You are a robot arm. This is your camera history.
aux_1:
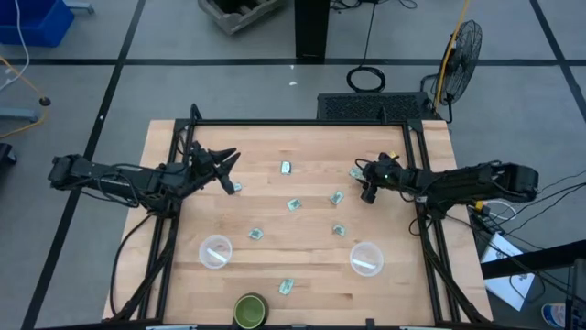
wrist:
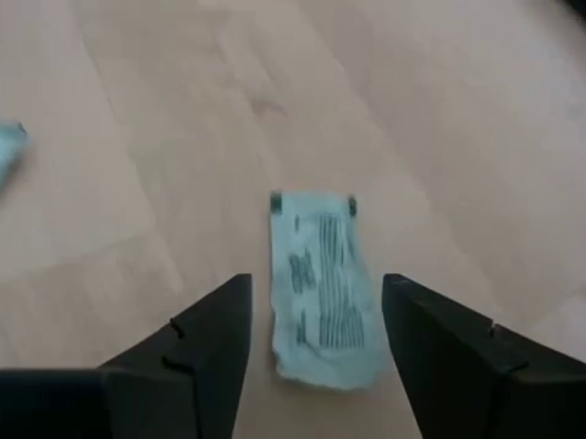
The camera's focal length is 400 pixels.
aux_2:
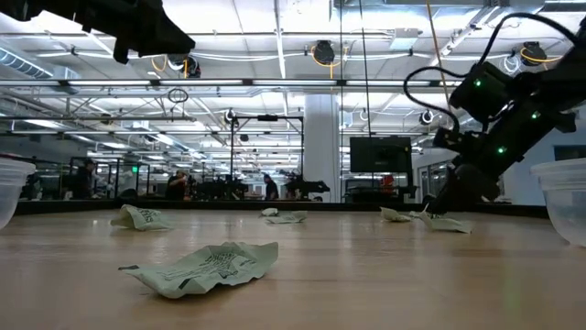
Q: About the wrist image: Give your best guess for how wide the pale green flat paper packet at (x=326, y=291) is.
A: 3.3 cm
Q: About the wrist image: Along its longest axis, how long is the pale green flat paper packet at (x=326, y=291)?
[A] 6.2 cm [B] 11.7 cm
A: [A]
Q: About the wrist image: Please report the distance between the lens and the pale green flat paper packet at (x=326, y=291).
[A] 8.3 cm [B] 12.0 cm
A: [B]
